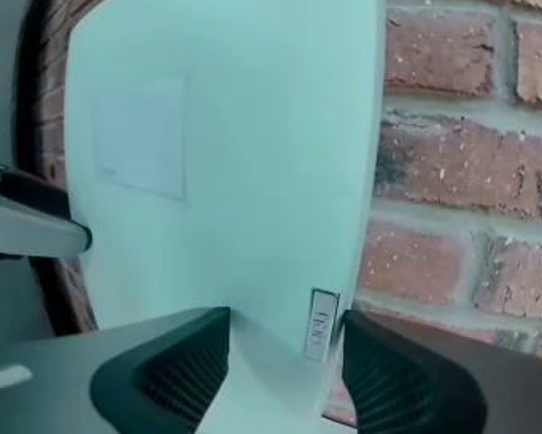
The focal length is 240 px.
Q: Would you say the surface at (264, 77) lies more than 0.041 m from where the camera is? Reply YES or NO.
A: YES
Q: Can you measure the surface at (256, 391) to the surface at (398, 279)? (in metres) Leave out the unit.
A: 0.101
Q: Which is farther from the spot the photo was taken from, the surface at (398, 279) or the surface at (442, 58)?
A: surface at (398, 279)
Q: Estimate how far from the lens the surface at (455, 37) is. (in metres) Leave out the unit.
A: 0.082
Q: Estimate the camera's range to the surface at (245, 118). (in metres) Leave out the unit.
A: 0.087
Q: Estimate how far the surface at (442, 58) lies from the surface at (132, 290) in the physical scene. (in metres) Leave out the unit.
A: 0.218
Q: Which is farther away in this picture, the surface at (132, 290) or the surface at (256, 391)?
A: surface at (132, 290)
